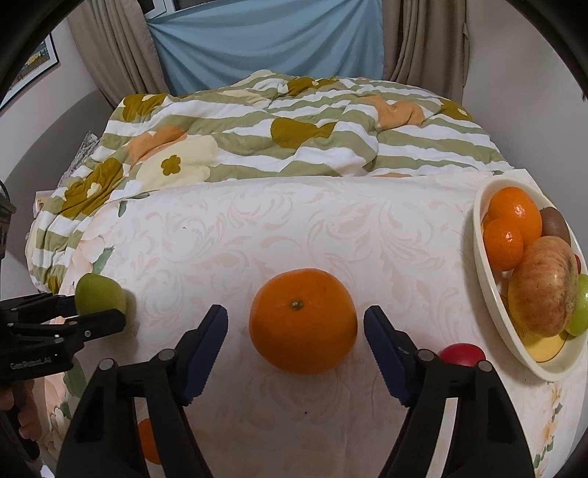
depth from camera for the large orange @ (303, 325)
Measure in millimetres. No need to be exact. 98 mm.
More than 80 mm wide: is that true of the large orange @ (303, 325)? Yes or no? No.
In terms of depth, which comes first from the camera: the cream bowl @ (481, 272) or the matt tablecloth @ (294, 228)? The cream bowl.
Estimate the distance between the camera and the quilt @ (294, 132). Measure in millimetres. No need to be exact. 521 mm.
